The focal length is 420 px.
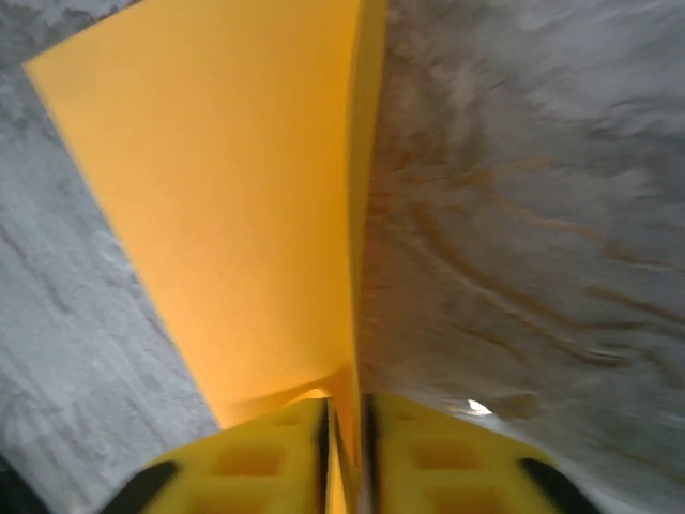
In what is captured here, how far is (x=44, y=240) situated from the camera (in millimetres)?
226

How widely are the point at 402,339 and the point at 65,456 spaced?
286mm

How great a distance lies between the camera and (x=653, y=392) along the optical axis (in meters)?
0.08

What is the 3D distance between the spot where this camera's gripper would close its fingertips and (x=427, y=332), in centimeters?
2.7

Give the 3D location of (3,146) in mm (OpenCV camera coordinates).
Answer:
(-190, -62, 232)

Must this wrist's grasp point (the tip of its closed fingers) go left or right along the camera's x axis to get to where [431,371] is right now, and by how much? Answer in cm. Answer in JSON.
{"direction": "right", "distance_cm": 2.1}

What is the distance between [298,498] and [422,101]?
80 millimetres

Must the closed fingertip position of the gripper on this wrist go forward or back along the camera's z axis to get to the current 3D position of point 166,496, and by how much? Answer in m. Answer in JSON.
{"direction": "back", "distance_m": 0.038}

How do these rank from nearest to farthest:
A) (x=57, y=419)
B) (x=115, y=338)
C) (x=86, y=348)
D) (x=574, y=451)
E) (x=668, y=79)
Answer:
(x=668, y=79)
(x=574, y=451)
(x=115, y=338)
(x=86, y=348)
(x=57, y=419)

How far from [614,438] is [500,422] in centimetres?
2.3

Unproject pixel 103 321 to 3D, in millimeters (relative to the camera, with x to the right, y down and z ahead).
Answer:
(-118, 32, 204)

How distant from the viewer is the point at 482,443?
0.07 m

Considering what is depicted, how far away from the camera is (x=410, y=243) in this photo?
10.1cm

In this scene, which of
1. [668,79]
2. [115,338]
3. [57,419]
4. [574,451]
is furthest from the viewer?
[57,419]

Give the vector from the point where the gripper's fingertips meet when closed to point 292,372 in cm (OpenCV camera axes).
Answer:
(-1.6, -0.1, 3.2)

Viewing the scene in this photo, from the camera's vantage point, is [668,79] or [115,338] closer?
[668,79]

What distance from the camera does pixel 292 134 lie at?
10.1cm

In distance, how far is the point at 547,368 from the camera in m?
0.09

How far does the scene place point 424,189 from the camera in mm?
96

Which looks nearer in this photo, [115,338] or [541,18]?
[541,18]

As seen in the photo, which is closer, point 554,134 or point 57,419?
point 554,134

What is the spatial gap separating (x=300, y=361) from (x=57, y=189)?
165 millimetres

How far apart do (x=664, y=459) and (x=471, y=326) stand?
0.04 meters

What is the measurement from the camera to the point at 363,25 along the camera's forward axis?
9.1 centimetres

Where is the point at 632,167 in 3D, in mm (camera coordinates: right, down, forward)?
(51, -16, 73)

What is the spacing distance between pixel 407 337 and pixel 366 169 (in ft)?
0.14

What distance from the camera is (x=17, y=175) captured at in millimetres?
229
